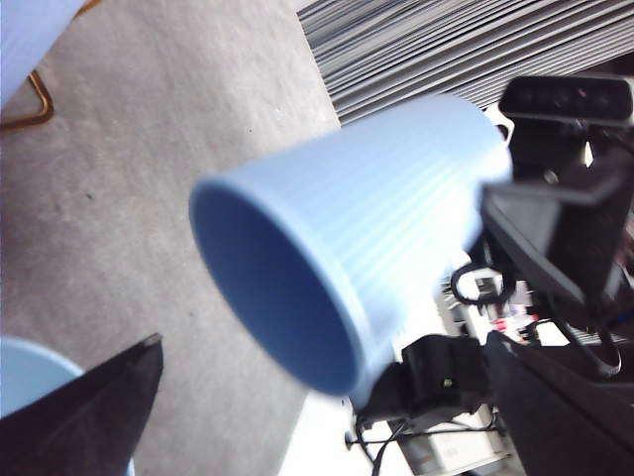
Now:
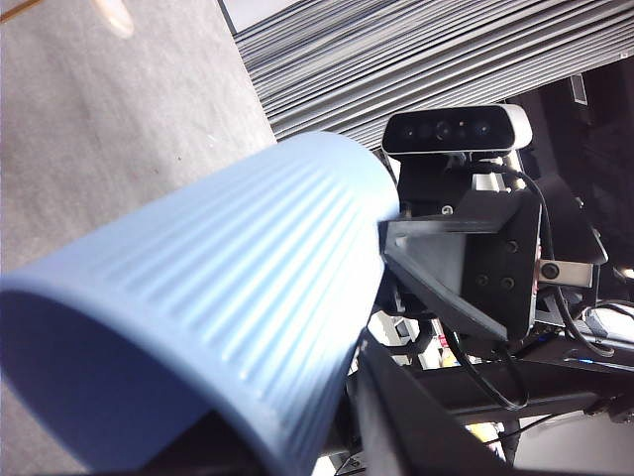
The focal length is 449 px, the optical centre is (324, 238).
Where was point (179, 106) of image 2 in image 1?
[249, 80]
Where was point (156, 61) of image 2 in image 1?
[228, 37]
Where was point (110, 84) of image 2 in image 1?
[190, 58]
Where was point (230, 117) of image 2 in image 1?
[294, 92]
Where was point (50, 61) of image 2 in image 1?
[139, 36]
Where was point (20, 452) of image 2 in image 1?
hidden
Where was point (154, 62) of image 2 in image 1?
[226, 38]
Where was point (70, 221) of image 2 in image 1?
[160, 183]
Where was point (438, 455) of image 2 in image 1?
on the gripper
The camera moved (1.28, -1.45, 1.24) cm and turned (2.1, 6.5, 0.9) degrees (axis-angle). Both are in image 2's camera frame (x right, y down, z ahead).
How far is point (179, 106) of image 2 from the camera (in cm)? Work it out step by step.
Same point in image 1: (249, 80)
Lens distortion: small
Without the rotation = (249, 80) rotated by (-2.1, -6.5, -0.9) degrees = (194, 96)
Disparity in x = 194 − 179 = 15 px
Pixels from centre = 194 − 324 = -130 px
Depth = (focal length × move right − pixels from centre × move ahead) ÷ disparity = (449 × 1.28 − (-130) × 1.24) ÷ 15 = (574.72 − (-161.2)) ÷ 15 = 735.92 ÷ 15 = 49.1 cm
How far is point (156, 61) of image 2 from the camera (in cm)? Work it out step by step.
Same point in image 1: (228, 37)
Lens distortion: small
Without the rotation = (228, 37) rotated by (-2.1, -6.5, -0.9) degrees = (172, 52)
Disparity in x = 172 − 156 = 16 px
Pixels from centre = 172 − 324 = -152 px
Depth = (focal length × move right − pixels from centre × move ahead) ÷ disparity = (449 × 1.28 − (-152) × 1.24) ÷ 16 = (574.72 − (-188.48)) ÷ 16 = 763.2 ÷ 16 = 47.7 cm
